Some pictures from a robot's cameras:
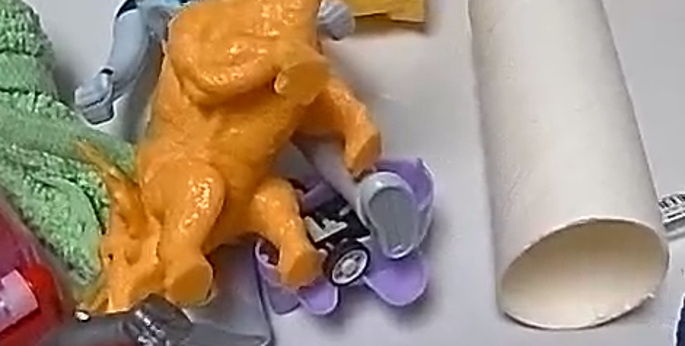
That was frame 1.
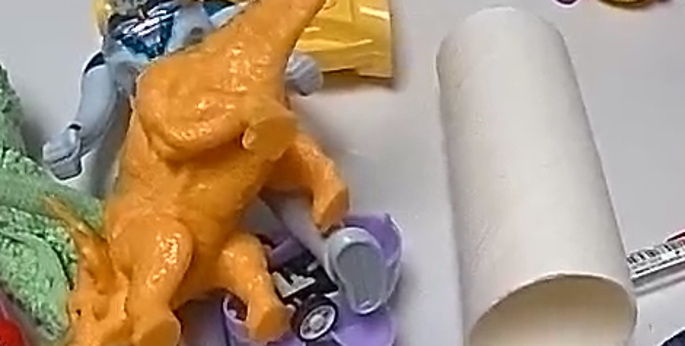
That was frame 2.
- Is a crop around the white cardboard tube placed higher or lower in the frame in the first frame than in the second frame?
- Higher
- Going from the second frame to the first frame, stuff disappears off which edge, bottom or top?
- Top
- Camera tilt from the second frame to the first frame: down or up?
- Down
